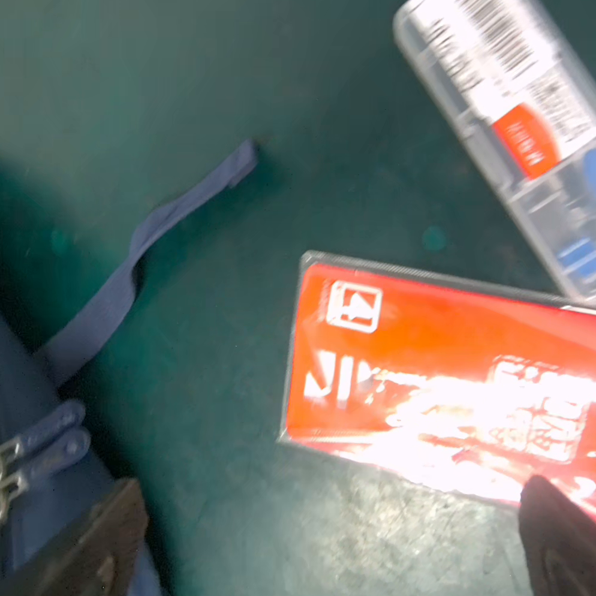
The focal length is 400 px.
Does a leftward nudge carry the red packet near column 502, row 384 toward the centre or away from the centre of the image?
toward the centre
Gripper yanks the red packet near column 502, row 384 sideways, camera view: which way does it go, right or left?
left
